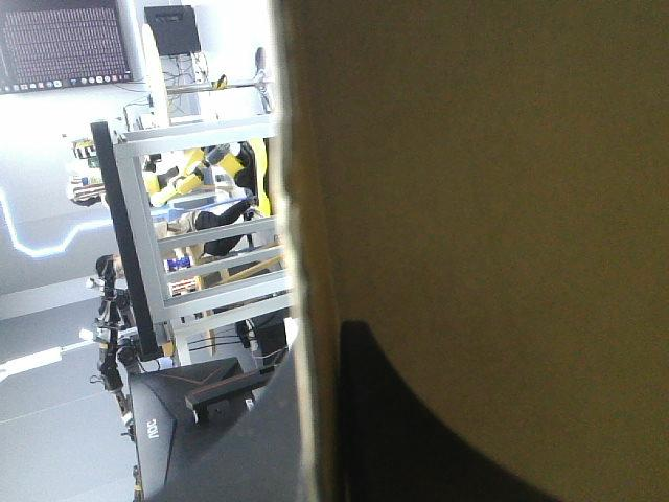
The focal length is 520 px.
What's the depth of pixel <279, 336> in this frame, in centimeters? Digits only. 407.0
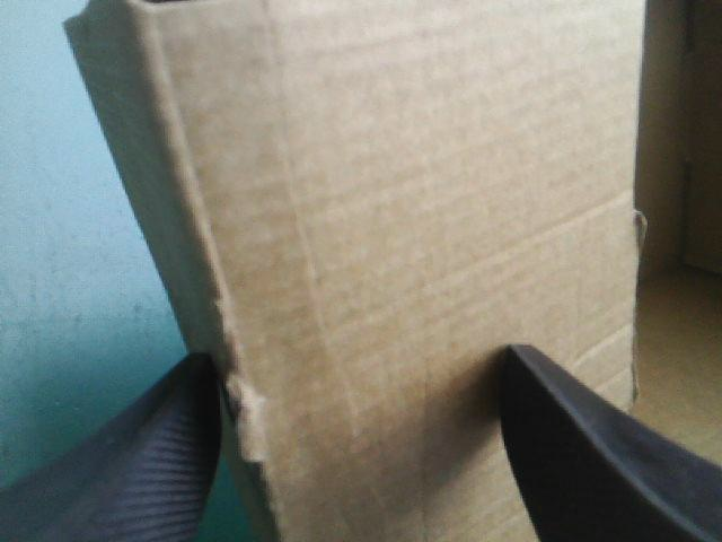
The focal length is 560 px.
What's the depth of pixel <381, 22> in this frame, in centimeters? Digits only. 8.5
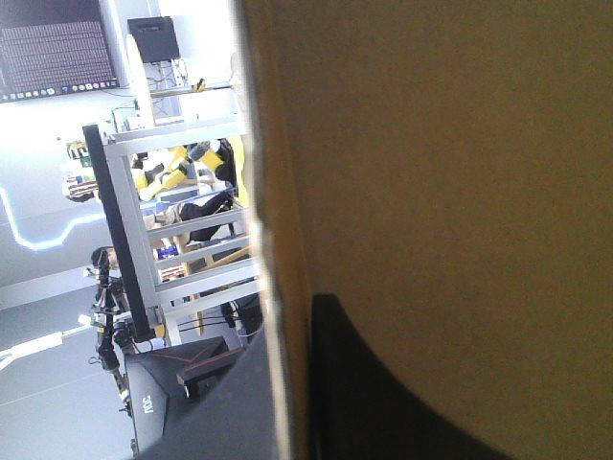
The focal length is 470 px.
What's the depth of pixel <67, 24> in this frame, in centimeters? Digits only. 368.1
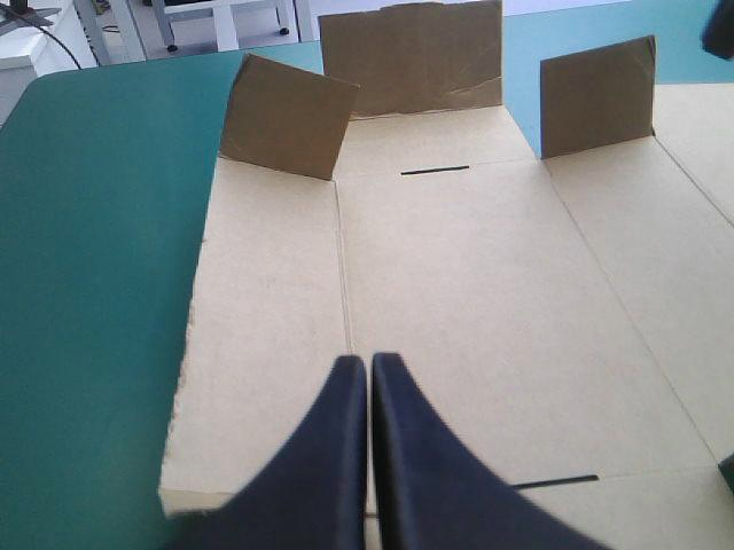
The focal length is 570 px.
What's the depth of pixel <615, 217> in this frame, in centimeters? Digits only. 42.0
